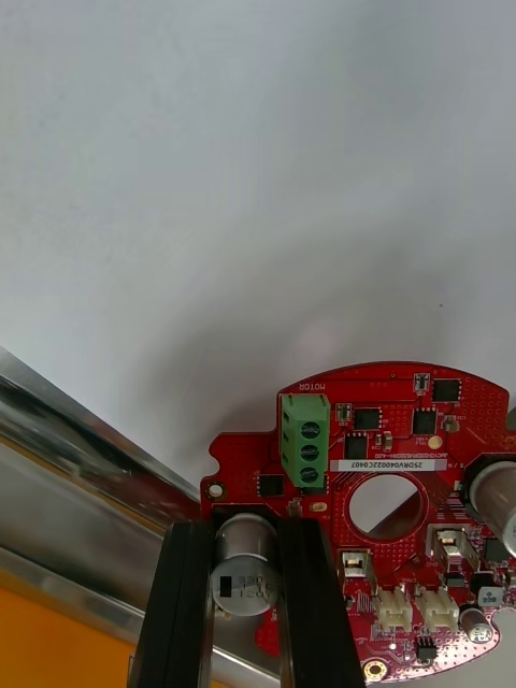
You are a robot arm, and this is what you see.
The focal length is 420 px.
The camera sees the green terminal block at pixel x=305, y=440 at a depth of 10.0 centimeters.
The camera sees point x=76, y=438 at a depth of 12.1 centimeters.
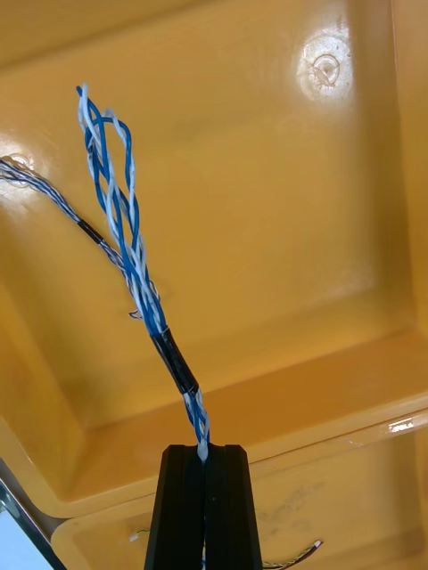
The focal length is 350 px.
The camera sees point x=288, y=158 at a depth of 24.1 centimeters.
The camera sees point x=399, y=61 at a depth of 22.5 centimeters.
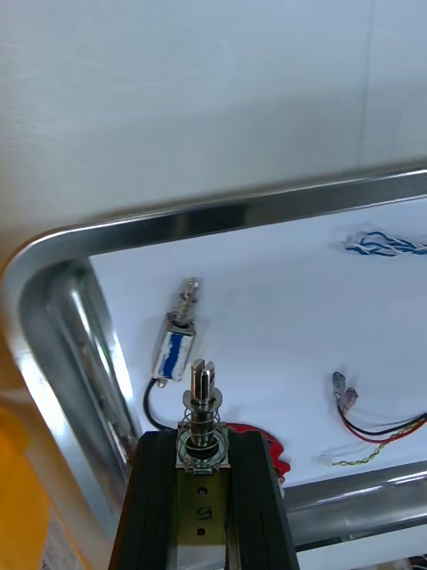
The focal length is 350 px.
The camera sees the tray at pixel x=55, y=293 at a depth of 15.3 centimeters.
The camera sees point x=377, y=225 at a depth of 16.9 centimeters.
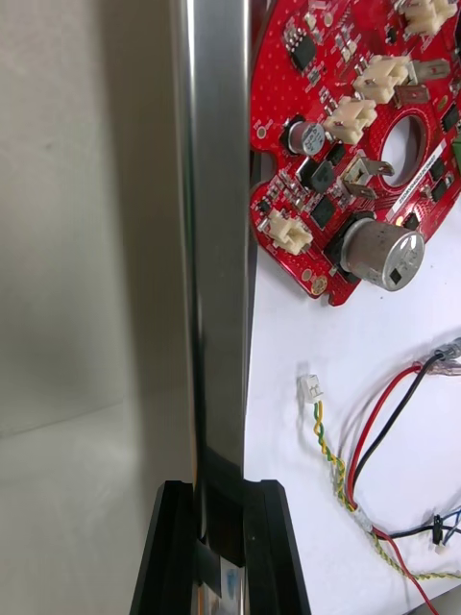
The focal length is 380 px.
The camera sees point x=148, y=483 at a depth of 12.3 centimeters.
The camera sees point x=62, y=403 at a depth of 10.0 centimeters.
